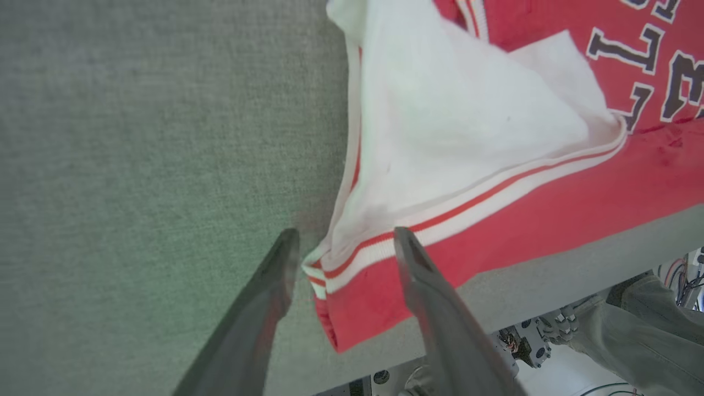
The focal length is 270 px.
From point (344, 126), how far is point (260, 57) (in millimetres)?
39

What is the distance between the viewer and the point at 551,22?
114mm

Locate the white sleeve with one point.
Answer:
(467, 121)

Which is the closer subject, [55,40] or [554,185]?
[55,40]

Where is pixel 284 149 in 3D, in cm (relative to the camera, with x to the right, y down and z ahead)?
(-2.6, -1.6, 10.7)

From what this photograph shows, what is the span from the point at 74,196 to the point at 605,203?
0.273 m

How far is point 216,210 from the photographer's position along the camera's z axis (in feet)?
0.348

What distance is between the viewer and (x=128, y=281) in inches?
4.13

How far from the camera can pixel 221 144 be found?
100 mm

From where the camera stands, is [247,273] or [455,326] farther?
[247,273]

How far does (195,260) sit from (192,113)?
0.059 m

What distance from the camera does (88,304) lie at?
103 millimetres

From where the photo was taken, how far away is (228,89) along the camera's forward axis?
0.096 meters

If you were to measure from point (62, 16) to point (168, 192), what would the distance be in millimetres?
63

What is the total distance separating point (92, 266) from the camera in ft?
0.326

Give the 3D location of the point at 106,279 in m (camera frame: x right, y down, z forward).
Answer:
(-0.096, 0.035, 0.102)

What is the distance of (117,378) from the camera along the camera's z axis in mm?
117
